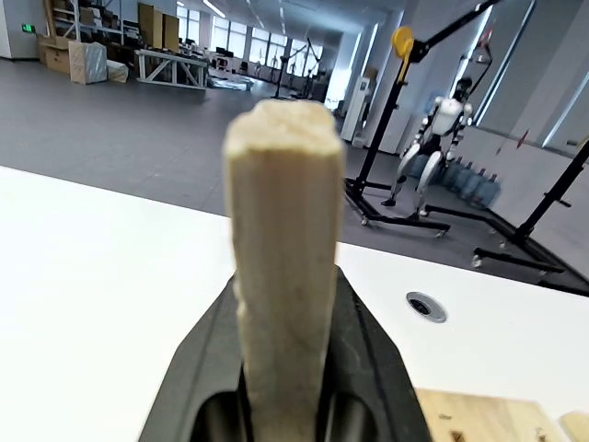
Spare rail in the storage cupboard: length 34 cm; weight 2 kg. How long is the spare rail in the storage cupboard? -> The spare rail is 34 cm long.
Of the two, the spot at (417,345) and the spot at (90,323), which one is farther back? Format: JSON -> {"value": "spot at (417,345)"}
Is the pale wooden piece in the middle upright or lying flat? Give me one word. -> Upright
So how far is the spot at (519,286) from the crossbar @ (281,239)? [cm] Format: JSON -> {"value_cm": 62.9}
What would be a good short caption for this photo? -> Wooden piece held up in a robotics workspace
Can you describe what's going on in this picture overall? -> A dark gripper holds a pale wooden piece upright in front of the camera, above a white tabletop. Behind it is a large room with a grey floor, where a white and black humanoid robot is by a black wheeled frame near a row of blue water jugs. Shelving, cardboard boxes and bright windows are visible farther back.
